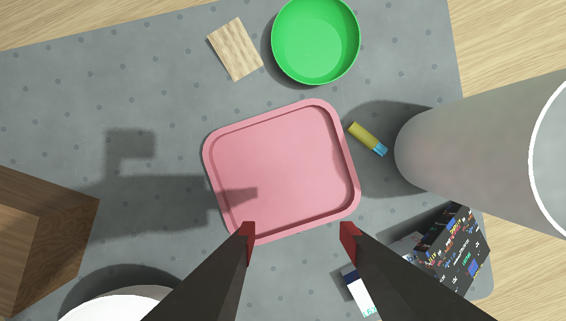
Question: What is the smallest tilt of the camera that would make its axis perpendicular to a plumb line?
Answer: 86°

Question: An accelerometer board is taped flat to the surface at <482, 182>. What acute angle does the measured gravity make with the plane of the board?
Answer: 1°

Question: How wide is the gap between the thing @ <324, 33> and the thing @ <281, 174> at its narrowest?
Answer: 0.5 inches

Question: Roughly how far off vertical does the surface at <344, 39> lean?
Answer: 47°

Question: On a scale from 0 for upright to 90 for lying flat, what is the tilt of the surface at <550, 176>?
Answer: 2°

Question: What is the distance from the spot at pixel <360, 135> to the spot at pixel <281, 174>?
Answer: 4.1 inches

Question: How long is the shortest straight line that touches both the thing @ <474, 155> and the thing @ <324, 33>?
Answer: 3.7 inches

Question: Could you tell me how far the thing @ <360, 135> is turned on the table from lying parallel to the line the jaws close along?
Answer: 38°

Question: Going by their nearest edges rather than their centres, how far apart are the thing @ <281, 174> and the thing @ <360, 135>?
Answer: 0.3 inches

